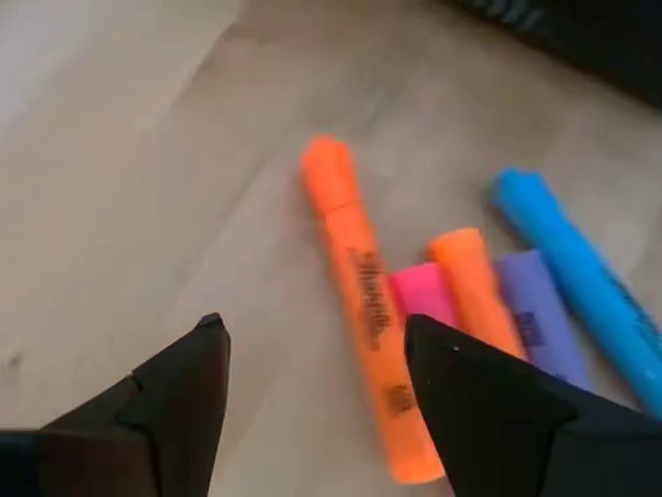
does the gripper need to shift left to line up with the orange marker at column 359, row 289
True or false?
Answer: false
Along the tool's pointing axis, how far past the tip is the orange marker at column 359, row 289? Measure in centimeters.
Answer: 3.9
